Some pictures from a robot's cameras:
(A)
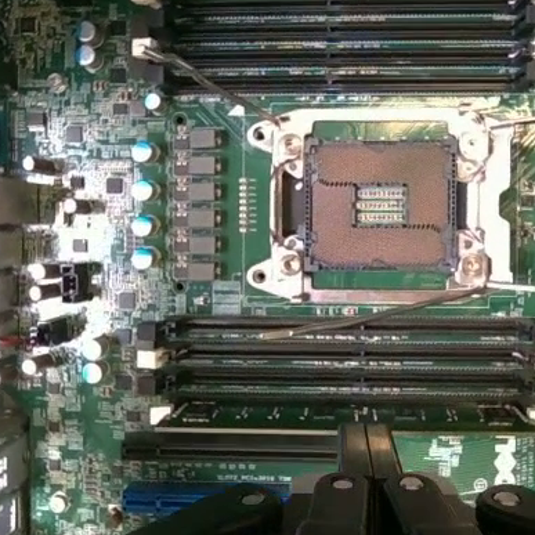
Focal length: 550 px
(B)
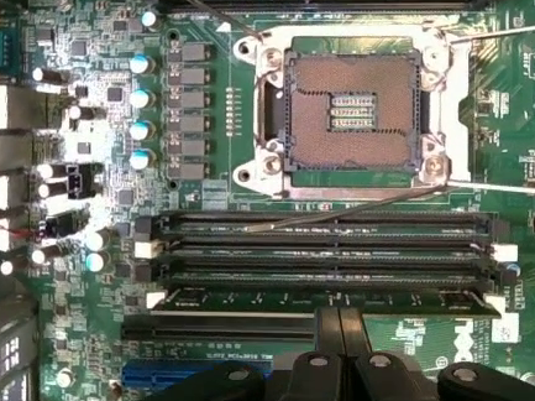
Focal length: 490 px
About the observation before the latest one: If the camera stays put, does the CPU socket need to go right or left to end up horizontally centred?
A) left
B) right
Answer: A) left
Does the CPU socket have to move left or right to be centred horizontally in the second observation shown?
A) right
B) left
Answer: B) left
